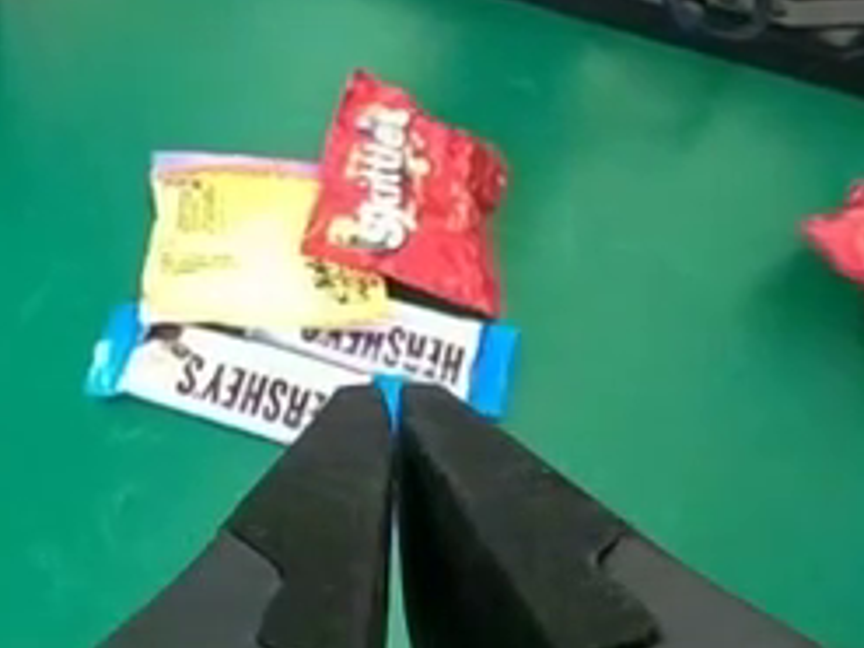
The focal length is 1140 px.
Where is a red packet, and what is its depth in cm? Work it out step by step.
Position in the image: (411, 169)
Endpoints: (323, 160), (488, 216)
Span in the image = √((488 - 323)² + (216 - 160)²) = 174 px
Physical span ≈ 6.0 cm
Depth = focal length · physical span / span in the image = 1140 · 6.0 / 174 = 39.3 cm
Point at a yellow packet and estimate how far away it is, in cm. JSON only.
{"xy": [232, 274], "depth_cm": 36.1}
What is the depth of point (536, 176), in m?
0.418
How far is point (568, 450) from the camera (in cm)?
34.8
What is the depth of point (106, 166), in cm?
39.7
